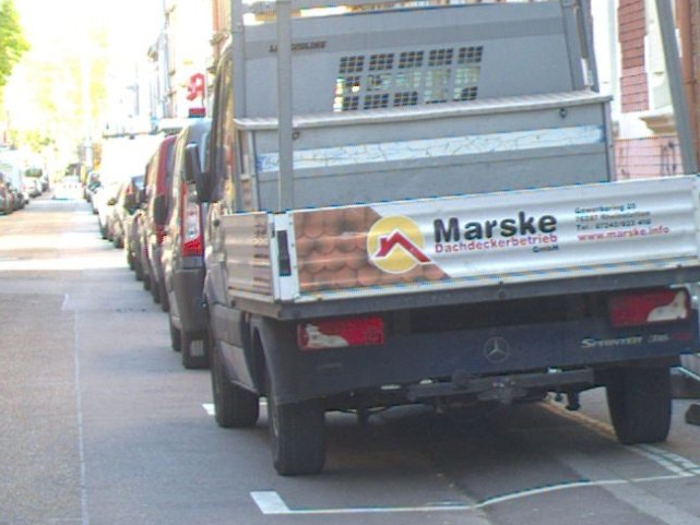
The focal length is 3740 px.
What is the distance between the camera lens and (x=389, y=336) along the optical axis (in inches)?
681

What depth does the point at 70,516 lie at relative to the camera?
16214 millimetres

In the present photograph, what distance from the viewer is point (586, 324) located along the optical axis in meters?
17.5

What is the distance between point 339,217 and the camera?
16997 millimetres

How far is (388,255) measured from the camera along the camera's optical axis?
17047 mm

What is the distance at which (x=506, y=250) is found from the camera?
17.1 m

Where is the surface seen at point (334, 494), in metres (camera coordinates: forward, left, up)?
(17.11, 0.07, -1.05)

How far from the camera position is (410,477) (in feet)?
58.5

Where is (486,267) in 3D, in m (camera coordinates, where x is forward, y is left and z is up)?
(17.11, -0.63, -0.02)

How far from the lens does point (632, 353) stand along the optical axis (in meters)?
17.5

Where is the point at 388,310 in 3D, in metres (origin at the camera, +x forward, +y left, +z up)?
(17.28, -0.17, -0.22)

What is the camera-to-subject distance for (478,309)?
19.9 meters
